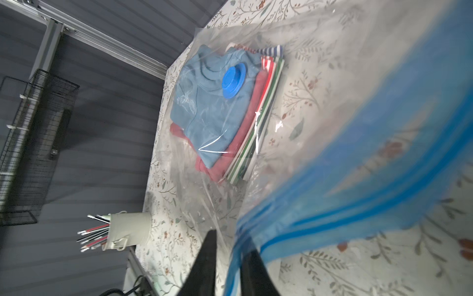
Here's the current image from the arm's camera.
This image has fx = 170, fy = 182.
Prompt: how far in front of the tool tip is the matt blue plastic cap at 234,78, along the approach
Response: 0.186m

